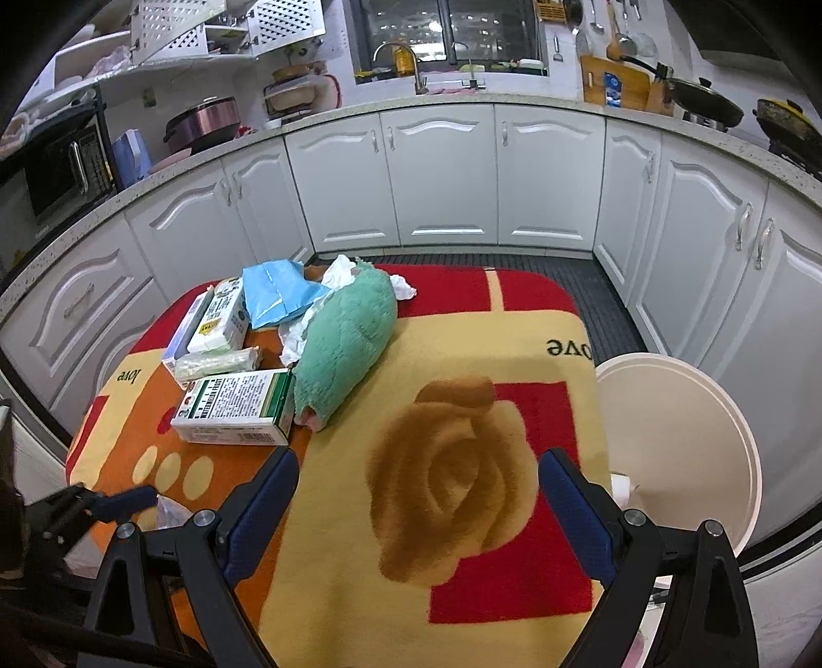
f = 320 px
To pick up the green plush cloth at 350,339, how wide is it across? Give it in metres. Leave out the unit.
0.06
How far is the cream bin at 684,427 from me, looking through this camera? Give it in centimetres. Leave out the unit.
30
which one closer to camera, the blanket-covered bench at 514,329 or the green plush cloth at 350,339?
green plush cloth
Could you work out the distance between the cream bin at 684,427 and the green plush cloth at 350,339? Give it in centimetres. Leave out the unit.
42
